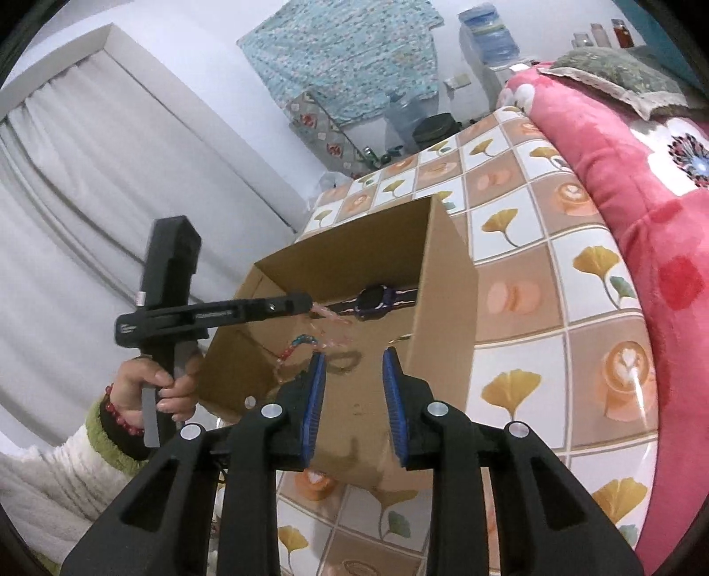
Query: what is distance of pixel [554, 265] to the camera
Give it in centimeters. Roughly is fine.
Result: around 20 cm
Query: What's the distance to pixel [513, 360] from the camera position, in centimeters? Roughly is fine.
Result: around 20 cm
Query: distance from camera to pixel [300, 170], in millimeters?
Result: around 1802 mm
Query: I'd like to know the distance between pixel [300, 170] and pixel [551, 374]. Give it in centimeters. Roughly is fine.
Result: around 196 cm
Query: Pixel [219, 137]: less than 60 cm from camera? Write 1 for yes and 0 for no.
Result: 0
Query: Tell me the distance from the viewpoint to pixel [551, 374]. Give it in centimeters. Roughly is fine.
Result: around 16 cm
